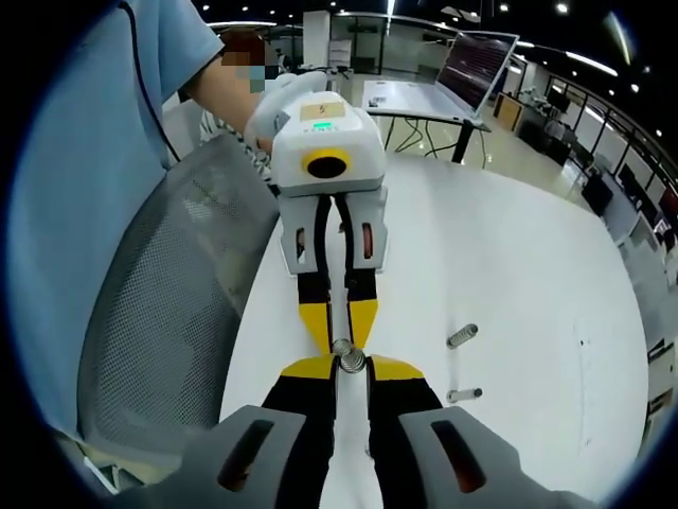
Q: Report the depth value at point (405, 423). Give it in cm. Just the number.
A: 5
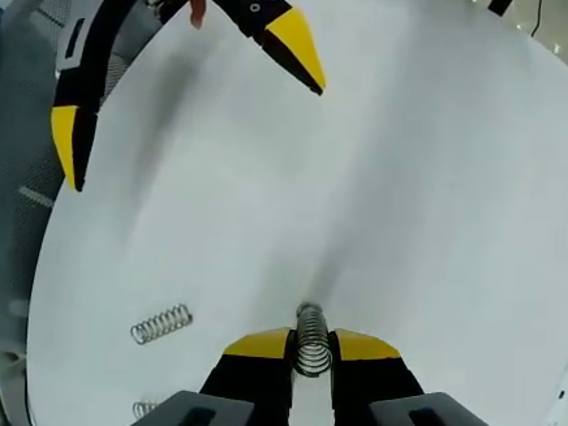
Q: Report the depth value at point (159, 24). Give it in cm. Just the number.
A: 25
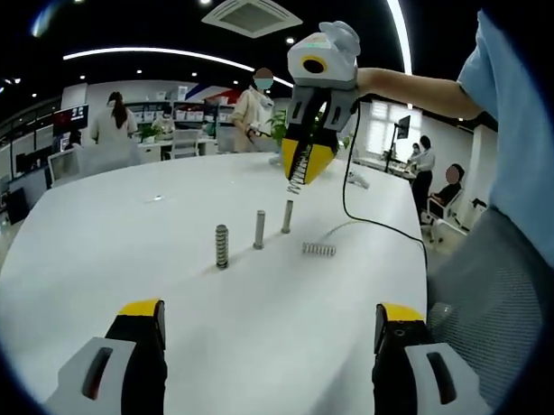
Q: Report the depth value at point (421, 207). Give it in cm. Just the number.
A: 259
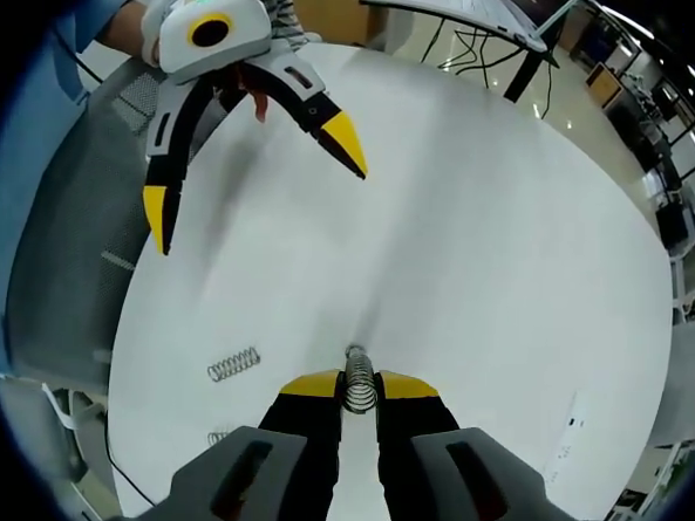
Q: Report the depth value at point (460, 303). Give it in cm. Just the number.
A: 21
